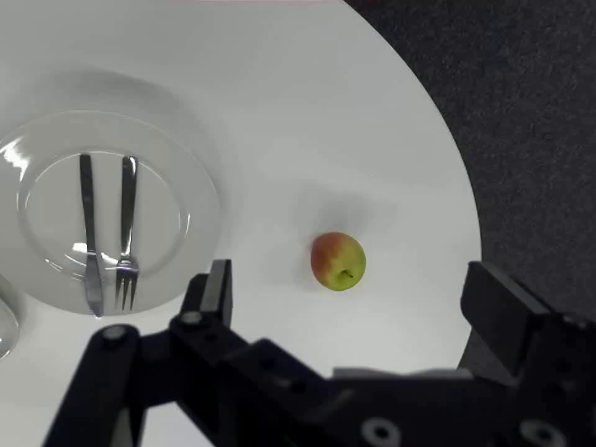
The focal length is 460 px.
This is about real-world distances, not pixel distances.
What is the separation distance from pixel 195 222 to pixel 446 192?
0.325 m

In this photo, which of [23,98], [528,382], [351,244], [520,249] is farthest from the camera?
[520,249]

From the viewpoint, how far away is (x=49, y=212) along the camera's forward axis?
0.473m

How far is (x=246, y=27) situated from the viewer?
45.6 centimetres

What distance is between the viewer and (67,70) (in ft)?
1.377

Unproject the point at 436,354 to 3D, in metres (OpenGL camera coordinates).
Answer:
(0.218, -0.209, -0.738)

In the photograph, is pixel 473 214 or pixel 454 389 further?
pixel 473 214

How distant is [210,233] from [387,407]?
0.465 m

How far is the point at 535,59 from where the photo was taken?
1400mm

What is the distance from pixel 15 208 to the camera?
458mm

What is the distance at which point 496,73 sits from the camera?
139.1 centimetres

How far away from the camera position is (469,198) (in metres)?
0.617

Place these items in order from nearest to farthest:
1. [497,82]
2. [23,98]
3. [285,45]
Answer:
[23,98] < [285,45] < [497,82]

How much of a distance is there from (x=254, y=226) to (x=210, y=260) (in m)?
0.069

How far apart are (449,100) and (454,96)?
1.7cm

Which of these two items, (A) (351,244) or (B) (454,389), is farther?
(A) (351,244)

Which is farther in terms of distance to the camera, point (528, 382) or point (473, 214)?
point (473, 214)

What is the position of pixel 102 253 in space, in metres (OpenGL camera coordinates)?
(-0.225, -0.035, -0.510)

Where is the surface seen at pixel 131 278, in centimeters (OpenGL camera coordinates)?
(-19.9, -6.6, -53.2)

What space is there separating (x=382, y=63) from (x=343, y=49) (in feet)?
0.156

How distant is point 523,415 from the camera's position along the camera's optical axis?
0.082 metres

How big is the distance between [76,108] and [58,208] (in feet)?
0.364

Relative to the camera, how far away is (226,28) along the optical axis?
1.481ft
